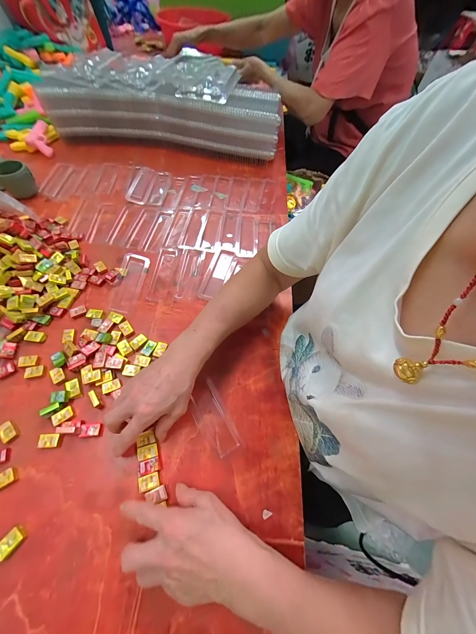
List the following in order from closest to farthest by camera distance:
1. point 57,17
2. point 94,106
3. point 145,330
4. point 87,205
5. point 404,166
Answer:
point 404,166
point 145,330
point 87,205
point 94,106
point 57,17

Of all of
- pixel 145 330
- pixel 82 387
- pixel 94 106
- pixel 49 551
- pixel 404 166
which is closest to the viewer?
pixel 404 166

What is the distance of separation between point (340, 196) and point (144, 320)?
0.348 m

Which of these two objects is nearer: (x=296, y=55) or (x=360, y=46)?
(x=360, y=46)

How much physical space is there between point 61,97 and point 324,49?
2.706ft

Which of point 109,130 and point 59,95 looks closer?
point 59,95

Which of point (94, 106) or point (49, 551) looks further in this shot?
point (94, 106)

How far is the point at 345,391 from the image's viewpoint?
0.815 feet

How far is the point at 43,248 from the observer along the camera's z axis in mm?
455

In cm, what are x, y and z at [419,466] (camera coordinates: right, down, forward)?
(13.0, 10.8, 17.4)

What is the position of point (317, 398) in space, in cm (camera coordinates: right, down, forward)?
(9.0, 9.3, 27.5)

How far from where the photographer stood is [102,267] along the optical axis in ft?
1.565

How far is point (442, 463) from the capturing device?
16.2cm

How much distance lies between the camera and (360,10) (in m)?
0.622

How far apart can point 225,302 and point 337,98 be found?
2.653 ft

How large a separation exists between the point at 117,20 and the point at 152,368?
168.4cm

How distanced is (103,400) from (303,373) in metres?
0.294

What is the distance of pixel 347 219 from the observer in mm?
242

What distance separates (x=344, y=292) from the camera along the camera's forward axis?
0.240 meters

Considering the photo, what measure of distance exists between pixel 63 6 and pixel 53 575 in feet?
4.815

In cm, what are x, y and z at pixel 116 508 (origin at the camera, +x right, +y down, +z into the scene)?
(-15.1, 23.8, 30.1)

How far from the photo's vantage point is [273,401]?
0.377 meters

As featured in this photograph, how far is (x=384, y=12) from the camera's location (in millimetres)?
632
